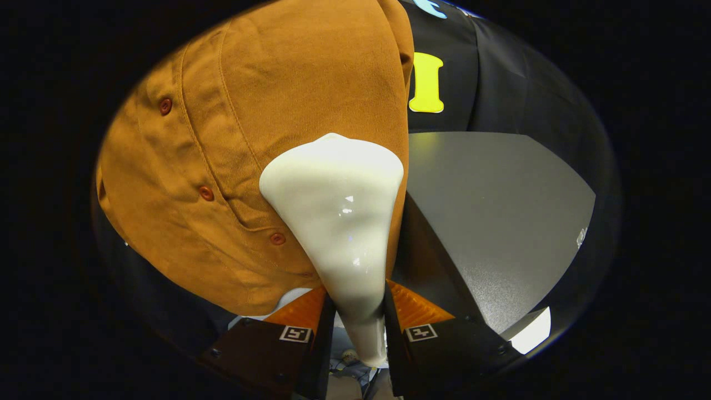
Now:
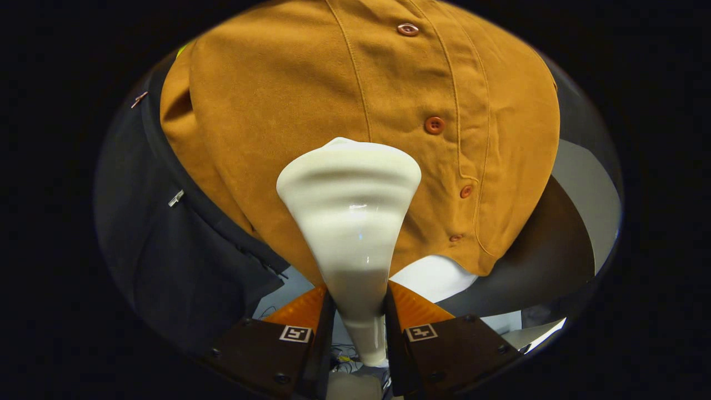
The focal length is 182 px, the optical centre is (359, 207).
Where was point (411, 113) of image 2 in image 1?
[186, 189]
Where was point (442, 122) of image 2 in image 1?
[208, 189]
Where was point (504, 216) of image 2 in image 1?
hidden
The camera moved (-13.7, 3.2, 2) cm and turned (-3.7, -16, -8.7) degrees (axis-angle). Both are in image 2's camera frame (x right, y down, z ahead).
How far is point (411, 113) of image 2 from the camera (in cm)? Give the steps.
Same point in image 1: (186, 189)
Lens distortion: too large to triangulate
Depth by eye: about 10.5 cm
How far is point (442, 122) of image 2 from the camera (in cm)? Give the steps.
Same point in image 1: (208, 189)
Lens distortion: too large to triangulate
Depth by eye: about 10.7 cm
